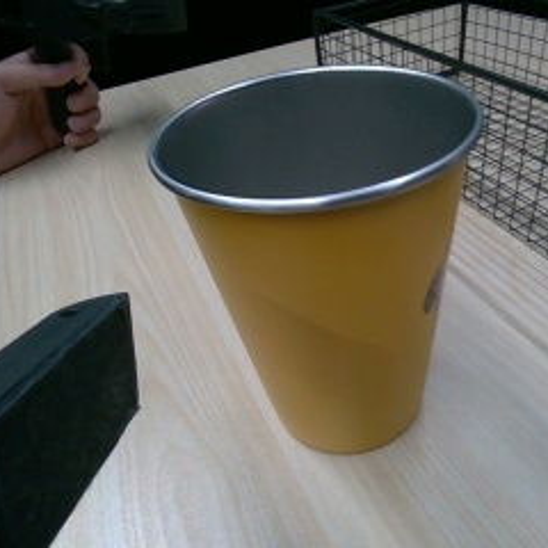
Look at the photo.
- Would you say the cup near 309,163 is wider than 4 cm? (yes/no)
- Yes
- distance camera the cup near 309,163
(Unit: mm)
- 176 mm
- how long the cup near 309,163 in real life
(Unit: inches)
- 4.1 in
